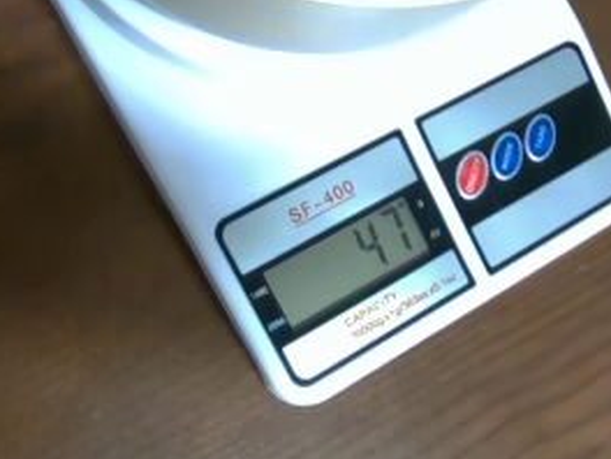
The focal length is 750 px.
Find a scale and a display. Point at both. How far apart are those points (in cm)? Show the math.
Scale: pixel (389, 172), depth ≈ 23.2 cm
Display: pixel (378, 242), depth ≈ 23.1 cm
Offset in the image plane ≈ 2.2 cm
Depth offset = 23.2 - 23.1 = 0.1 cm
Straight-line distance = sqrt(offset in the image plane^2 + depth offset^2) = sqrt(2.2^2 + 0.1^2) = 2.2 cm
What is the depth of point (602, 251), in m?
0.271
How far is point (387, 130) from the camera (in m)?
0.232
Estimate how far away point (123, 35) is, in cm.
21.1
